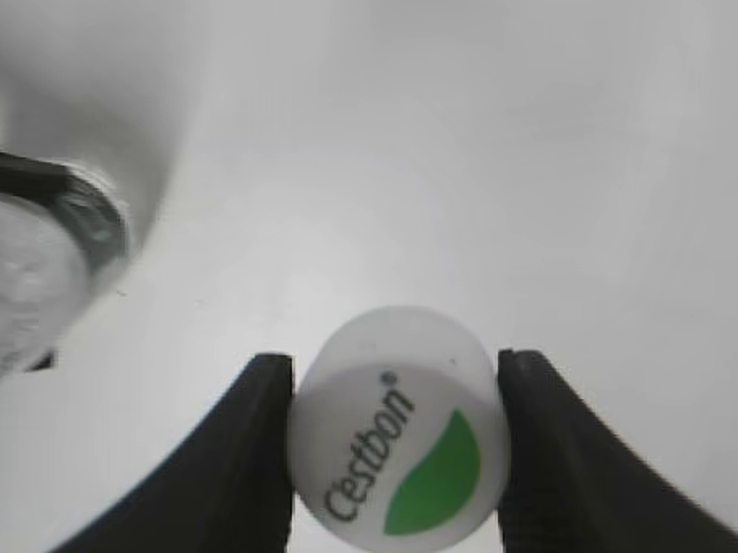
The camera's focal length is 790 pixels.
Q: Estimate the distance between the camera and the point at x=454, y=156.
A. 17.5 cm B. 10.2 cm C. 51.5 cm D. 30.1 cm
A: D. 30.1 cm
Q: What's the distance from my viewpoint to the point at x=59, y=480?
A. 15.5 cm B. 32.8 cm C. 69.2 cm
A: B. 32.8 cm
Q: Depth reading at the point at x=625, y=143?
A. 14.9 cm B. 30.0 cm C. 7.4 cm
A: B. 30.0 cm
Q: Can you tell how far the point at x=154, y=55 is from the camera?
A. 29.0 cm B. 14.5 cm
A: A. 29.0 cm
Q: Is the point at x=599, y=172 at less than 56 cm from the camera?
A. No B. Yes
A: B. Yes
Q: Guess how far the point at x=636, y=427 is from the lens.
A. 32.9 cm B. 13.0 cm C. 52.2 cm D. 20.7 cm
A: A. 32.9 cm
